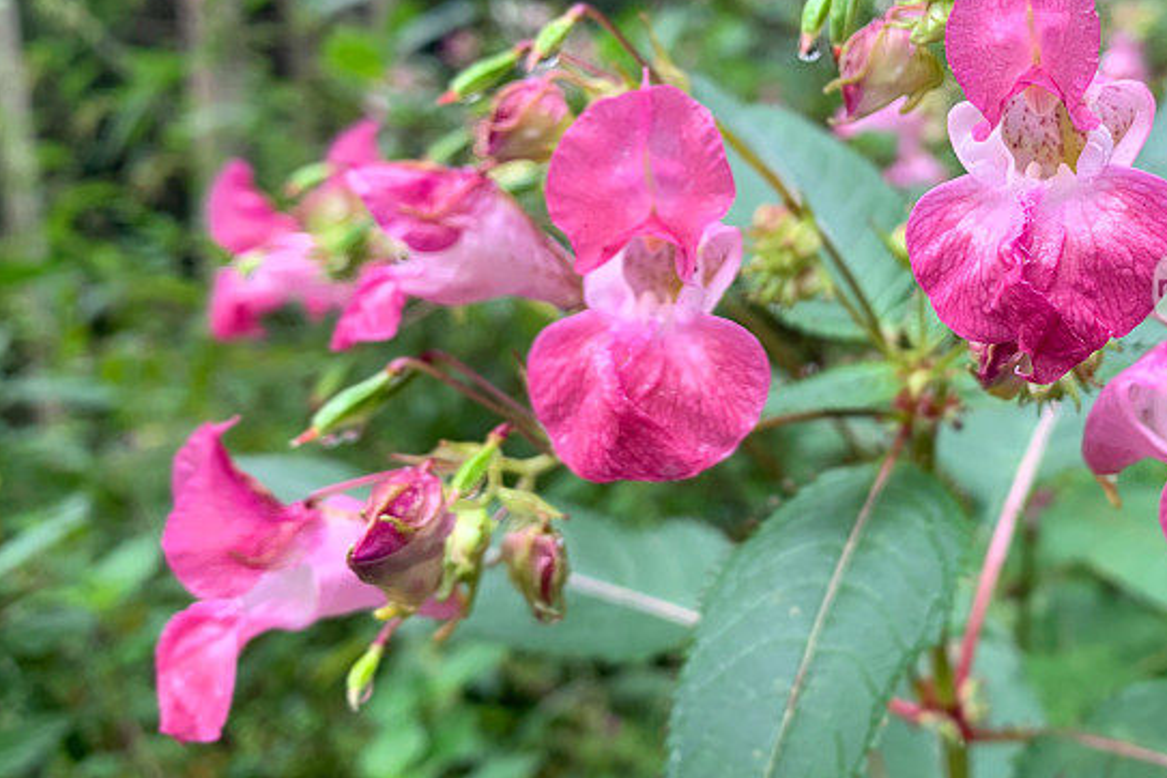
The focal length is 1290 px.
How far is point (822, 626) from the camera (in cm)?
13.4
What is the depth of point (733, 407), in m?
0.12
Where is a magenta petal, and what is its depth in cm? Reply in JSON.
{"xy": [1045, 261], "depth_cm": 11.3}
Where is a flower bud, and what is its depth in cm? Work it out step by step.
Pixel: (405, 538)
Endpoints: (394, 602), (420, 465)
Span in pixels = sqrt((420 - 394)^2 + (602 - 465)^2) = 139 px
Physical span: about 1.4 cm
Depth = focal length * physical span / span in pixels = 1290 * 1.4 / 139 = 13.0 cm
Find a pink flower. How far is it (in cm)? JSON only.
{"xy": [1041, 177], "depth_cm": 12.1}
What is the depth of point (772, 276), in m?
0.15
